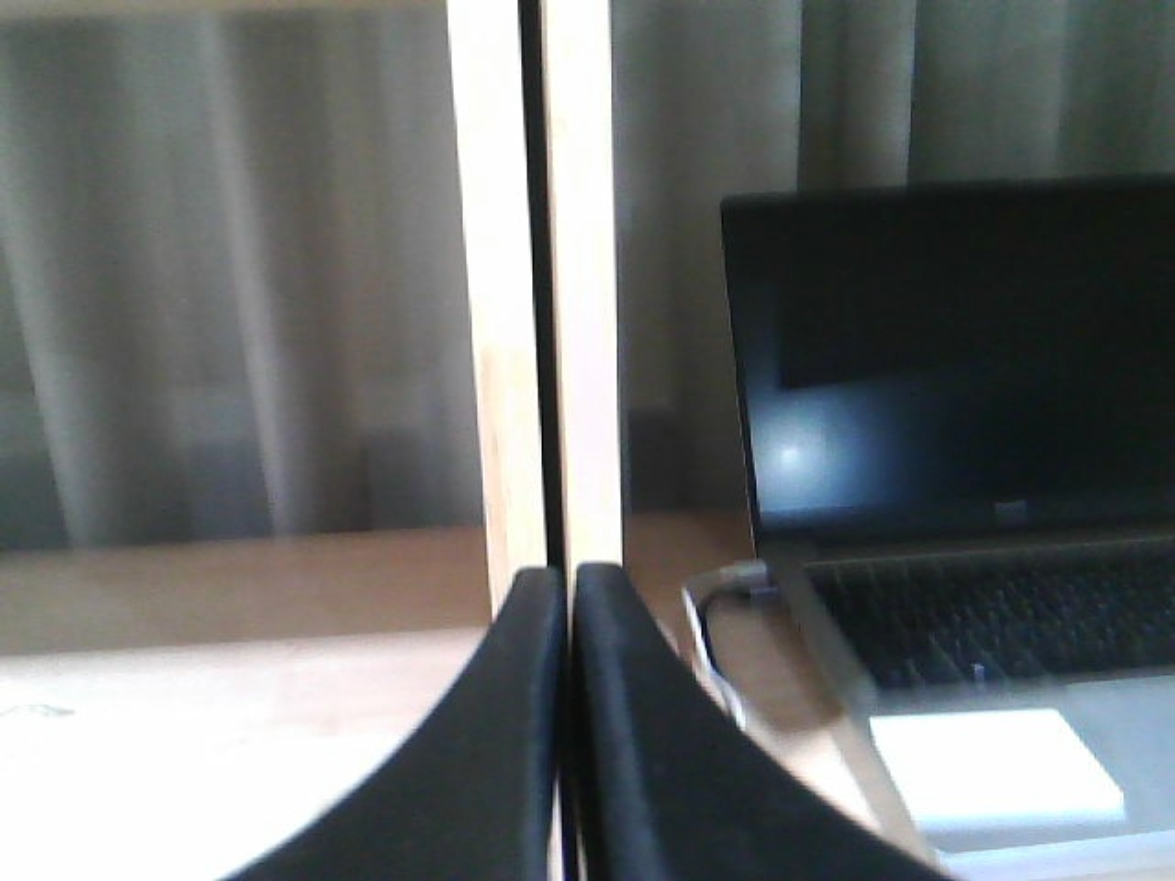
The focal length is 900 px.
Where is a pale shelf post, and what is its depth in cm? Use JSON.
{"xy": [588, 276], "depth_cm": 26.6}
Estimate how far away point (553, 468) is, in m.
0.282
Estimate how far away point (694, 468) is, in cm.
69.2
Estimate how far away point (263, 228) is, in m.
0.624
